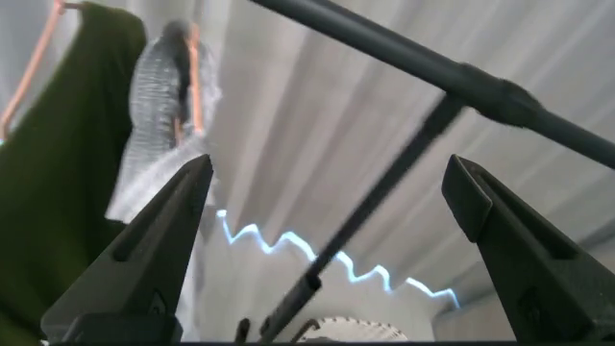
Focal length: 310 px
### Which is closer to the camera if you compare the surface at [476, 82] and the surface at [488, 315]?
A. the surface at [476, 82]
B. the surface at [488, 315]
A

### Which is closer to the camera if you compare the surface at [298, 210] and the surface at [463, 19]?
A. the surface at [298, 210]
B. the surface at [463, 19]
B

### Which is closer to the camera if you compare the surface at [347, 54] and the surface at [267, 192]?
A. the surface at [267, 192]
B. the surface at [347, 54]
B

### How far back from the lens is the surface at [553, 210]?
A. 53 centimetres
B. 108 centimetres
B

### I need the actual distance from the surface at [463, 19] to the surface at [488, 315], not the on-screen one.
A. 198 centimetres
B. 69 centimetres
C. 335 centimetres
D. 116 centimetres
D

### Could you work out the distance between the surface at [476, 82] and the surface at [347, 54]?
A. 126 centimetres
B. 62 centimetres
B

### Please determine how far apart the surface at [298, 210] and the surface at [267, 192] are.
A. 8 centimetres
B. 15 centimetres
B

